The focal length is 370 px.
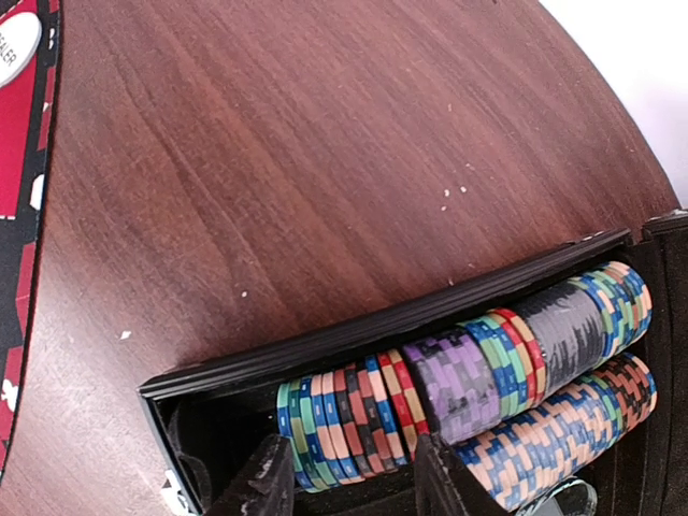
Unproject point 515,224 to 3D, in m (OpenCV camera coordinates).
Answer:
(0.076, -0.014, 0.155)

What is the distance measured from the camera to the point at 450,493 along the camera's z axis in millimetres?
62

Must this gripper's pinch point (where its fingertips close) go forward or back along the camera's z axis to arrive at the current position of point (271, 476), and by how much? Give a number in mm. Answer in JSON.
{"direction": "back", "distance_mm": 19}

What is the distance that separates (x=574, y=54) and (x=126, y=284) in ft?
0.878

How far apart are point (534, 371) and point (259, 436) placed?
0.096 m

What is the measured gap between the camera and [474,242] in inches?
5.95

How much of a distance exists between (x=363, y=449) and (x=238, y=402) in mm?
44

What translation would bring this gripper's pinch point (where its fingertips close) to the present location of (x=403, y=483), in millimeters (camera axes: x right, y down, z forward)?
(22, 43, 42)

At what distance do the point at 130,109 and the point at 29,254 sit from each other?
0.078m

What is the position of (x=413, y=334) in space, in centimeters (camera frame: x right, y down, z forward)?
(2.2, 2.7, 11.9)

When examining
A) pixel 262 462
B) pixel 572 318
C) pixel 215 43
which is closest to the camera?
pixel 262 462

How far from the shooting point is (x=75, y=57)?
0.125 m

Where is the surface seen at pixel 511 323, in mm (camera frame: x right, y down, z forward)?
(55, 23, 113)

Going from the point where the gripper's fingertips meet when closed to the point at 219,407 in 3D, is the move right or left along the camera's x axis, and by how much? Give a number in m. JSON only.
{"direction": "left", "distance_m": 0.044}

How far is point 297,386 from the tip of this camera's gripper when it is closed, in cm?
2.7

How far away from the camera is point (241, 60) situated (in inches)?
5.47

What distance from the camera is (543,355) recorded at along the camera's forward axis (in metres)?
0.107

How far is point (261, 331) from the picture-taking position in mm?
135

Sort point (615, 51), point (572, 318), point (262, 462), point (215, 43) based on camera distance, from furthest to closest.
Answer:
point (615, 51)
point (215, 43)
point (572, 318)
point (262, 462)

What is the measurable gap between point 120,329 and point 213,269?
1.88 inches

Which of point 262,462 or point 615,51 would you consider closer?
point 262,462

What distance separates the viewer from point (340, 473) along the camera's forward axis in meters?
0.096

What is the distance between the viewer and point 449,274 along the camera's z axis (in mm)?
149

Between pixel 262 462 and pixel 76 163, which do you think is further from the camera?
pixel 76 163

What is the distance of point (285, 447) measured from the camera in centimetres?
8.7

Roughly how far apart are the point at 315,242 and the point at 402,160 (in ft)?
0.163

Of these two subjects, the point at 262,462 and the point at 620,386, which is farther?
the point at 620,386
